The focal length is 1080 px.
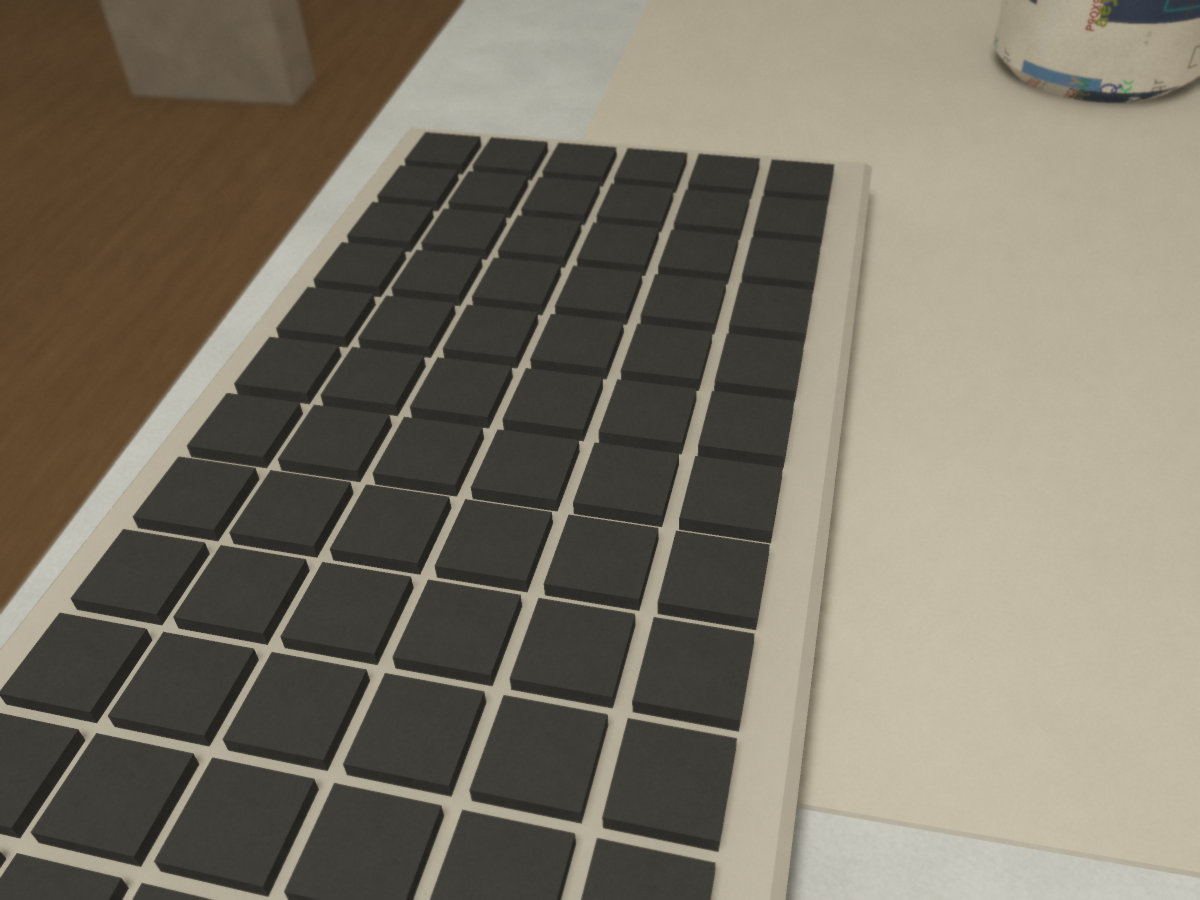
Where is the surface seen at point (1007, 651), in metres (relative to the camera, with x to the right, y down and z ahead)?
(0.069, 0.034, 0.184)

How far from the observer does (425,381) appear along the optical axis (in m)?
0.217

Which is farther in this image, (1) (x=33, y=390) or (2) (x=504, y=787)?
(1) (x=33, y=390)

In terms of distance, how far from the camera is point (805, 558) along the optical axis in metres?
0.183

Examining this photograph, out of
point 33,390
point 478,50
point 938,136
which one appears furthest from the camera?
point 33,390

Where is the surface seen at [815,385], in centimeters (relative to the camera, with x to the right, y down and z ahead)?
(4.3, -1.3, 21.6)

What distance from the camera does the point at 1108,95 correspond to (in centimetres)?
32.6

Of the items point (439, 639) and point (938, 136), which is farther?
point (938, 136)

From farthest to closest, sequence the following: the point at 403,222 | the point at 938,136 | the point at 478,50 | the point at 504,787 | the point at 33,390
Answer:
the point at 33,390 → the point at 478,50 → the point at 938,136 → the point at 403,222 → the point at 504,787

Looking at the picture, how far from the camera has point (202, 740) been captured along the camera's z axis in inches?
6.28

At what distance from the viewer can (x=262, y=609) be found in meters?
0.175

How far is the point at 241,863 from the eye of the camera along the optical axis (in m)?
0.144

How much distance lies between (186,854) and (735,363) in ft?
0.431

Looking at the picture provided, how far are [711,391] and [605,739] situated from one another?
0.082m

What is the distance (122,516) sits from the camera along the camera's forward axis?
19.7 centimetres

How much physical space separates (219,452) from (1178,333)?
21.0 centimetres

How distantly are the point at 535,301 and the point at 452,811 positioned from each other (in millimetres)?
119

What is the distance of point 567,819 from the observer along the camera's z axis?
149 mm

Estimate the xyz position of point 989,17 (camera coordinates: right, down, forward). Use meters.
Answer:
(0.138, -0.153, 0.383)

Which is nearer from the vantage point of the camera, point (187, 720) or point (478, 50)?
point (187, 720)

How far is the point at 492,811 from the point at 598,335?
0.107 meters

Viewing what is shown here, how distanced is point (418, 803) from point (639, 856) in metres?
0.031

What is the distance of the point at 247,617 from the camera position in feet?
0.572
